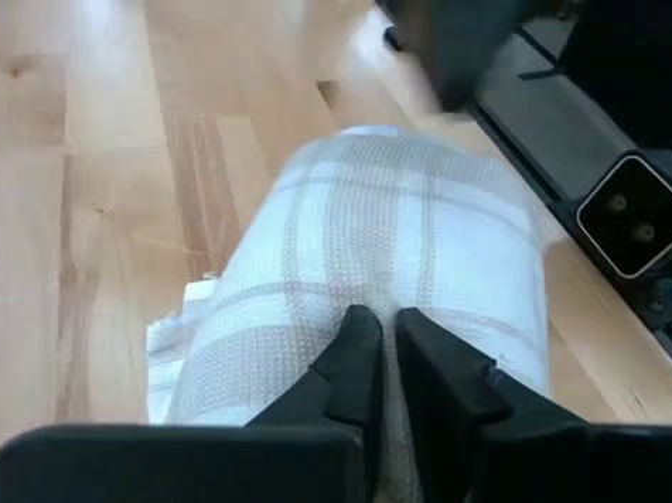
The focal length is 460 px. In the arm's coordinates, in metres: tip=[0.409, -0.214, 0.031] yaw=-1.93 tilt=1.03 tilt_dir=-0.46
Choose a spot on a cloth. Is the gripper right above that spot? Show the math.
Cloth: pixel (392, 228)
Going straight down, the gripper lands at: (358, 399)
Gap right in the image: about 0.001 m
Gap up in the image: about 0.027 m
Image right, in the arm's axes = (cos(yaw), sin(yaw)) = (cos(-1.93), sin(-1.93)) = (-0.352, -0.936)
Image up, in the arm's axes = (-sin(yaw), cos(yaw)) = (0.936, -0.352)
Move = gap right * image right + gap up * image up = 0.001 * (-0.352, -0.936) + 0.027 * (0.936, -0.352) = (0.025, -0.010) m
Target = tip + move = (0.409, -0.214) + (0.025, -0.010) = (0.434, -0.224) m
Distance to move = sqrt(0.025^2 + (-0.010)^2) = 0.027 m
Lined up (within 0.02 m)? 0.027 >= 0.02, so no
